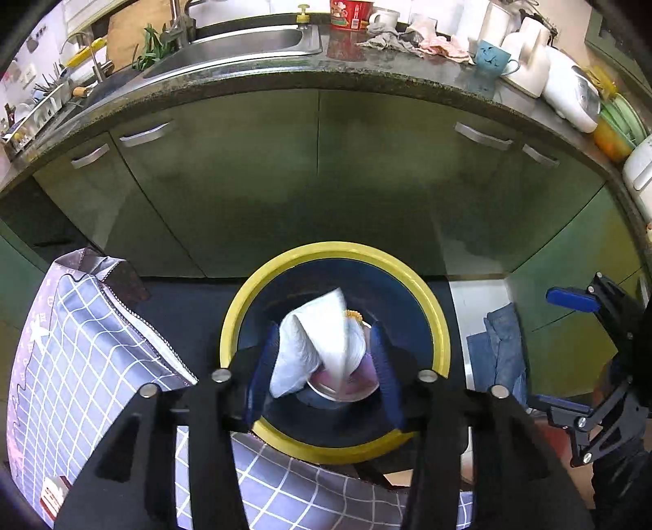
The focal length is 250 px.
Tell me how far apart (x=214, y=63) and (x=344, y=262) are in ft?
1.273

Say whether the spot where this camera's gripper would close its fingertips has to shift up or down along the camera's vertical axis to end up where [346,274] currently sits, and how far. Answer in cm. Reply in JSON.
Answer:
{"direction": "up", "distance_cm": 2.5}

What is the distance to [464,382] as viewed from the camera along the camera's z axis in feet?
2.642

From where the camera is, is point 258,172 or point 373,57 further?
point 258,172

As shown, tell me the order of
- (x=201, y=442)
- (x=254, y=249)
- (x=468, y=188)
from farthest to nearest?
1. (x=254, y=249)
2. (x=468, y=188)
3. (x=201, y=442)

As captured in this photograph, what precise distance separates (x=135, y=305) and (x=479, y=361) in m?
1.155

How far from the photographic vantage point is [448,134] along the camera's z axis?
0.360 metres

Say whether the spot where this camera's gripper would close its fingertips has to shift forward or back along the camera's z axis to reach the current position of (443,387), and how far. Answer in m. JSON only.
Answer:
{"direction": "back", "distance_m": 0.062}

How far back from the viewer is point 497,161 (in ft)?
1.309

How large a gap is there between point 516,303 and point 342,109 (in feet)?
3.673

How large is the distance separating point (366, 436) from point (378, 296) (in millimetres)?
167

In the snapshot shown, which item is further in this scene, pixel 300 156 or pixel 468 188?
pixel 468 188

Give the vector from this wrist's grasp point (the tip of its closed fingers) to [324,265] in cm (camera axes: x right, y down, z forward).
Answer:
(0.1, -3.6, 16.1)

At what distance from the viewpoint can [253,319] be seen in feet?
0.857

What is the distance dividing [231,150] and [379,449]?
47.9cm

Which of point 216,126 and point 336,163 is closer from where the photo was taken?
point 216,126

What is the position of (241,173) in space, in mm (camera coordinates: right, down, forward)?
(-160, -180, 443)

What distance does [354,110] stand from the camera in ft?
1.090

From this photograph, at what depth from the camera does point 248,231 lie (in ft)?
2.020

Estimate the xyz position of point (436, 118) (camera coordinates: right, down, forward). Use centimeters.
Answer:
(18.7, -24.7, 33.4)

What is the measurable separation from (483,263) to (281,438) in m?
0.934

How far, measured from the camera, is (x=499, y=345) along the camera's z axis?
2.802 feet

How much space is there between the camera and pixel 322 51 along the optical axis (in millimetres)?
312

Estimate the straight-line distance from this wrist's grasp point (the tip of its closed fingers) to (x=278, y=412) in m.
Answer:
0.157

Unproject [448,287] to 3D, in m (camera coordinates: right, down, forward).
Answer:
(0.534, 0.087, 0.981)

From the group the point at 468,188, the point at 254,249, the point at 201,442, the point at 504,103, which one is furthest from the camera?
the point at 254,249

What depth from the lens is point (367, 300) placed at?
316 mm
